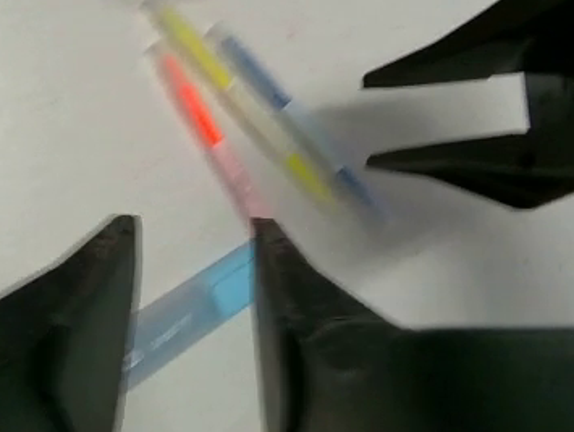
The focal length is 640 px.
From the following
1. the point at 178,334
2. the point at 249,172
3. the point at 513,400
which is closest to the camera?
the point at 513,400

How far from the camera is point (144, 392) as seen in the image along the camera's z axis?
25.7 centimetres

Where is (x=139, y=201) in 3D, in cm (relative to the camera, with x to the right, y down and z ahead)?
(-6.2, -0.6, 26.2)

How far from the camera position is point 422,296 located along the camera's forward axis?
1.276 ft

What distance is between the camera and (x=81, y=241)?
4.81 inches

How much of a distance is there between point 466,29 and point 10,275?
0.212m

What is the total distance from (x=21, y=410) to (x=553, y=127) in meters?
0.217

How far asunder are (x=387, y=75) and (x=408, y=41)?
0.112 metres

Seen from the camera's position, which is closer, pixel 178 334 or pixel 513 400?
pixel 513 400

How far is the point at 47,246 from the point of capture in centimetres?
23.3

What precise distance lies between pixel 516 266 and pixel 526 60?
213 mm

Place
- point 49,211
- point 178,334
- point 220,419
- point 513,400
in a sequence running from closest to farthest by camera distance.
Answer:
point 513,400 → point 49,211 → point 178,334 → point 220,419

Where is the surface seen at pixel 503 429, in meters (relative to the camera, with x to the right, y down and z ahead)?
(0.014, 0.013, 0.043)

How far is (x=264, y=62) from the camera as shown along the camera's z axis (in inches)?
12.54

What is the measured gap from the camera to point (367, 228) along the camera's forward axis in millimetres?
360

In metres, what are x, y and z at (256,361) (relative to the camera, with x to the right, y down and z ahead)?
(-0.015, 0.066, 0.298)

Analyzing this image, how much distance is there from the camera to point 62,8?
244 mm

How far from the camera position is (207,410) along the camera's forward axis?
277 millimetres

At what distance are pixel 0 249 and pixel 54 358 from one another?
0.476 ft

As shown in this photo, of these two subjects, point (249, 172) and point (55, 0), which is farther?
point (249, 172)

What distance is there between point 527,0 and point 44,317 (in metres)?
0.229

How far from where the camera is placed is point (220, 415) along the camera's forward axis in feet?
0.926

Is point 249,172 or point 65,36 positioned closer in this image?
point 65,36
